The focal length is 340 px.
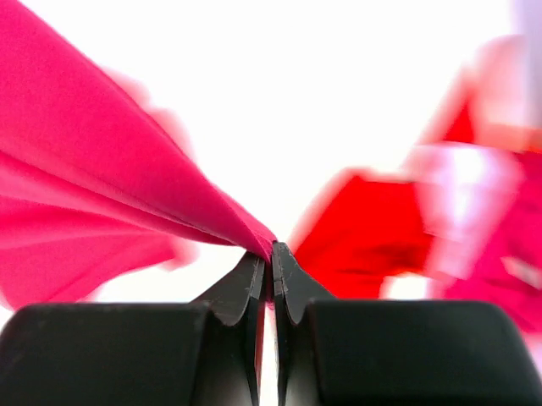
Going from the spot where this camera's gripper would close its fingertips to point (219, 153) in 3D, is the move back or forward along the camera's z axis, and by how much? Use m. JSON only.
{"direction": "forward", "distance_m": 0.156}

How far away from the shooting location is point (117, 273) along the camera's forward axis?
0.30 m

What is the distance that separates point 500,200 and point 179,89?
1.258 ft

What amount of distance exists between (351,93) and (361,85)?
14mm

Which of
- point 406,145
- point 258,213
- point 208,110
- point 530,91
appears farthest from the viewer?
point 530,91

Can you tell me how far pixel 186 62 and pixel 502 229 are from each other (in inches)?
16.29

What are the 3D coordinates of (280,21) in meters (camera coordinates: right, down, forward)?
(0.011, -0.158, 0.290)

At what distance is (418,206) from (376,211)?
52 mm

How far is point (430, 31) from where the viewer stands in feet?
1.19

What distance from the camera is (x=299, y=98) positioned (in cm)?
32.1

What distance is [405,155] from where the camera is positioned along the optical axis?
0.40 metres

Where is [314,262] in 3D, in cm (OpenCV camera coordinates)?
(5.2, 6.8, 37.2)

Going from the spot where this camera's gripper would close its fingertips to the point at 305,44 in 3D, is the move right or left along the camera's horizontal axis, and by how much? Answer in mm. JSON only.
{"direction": "right", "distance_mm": 34}

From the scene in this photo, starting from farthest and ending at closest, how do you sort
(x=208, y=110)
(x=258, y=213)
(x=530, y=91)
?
(x=530, y=91), (x=258, y=213), (x=208, y=110)

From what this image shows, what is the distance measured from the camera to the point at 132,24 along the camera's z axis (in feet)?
0.80

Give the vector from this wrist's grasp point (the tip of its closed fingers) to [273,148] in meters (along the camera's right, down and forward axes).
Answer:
(0.006, -0.073, 0.177)

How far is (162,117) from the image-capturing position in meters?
0.27

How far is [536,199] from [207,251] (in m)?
0.37

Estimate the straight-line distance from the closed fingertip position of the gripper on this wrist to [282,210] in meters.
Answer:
0.20

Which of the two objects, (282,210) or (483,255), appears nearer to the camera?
(282,210)

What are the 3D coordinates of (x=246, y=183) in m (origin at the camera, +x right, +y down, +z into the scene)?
(-0.021, -0.018, 0.326)

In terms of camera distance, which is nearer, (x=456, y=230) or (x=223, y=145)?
(x=223, y=145)

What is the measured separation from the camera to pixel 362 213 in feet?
1.19

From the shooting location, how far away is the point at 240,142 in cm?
31.0

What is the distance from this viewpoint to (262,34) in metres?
0.29

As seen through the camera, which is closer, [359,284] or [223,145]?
[223,145]

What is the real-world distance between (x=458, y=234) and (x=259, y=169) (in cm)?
26.4
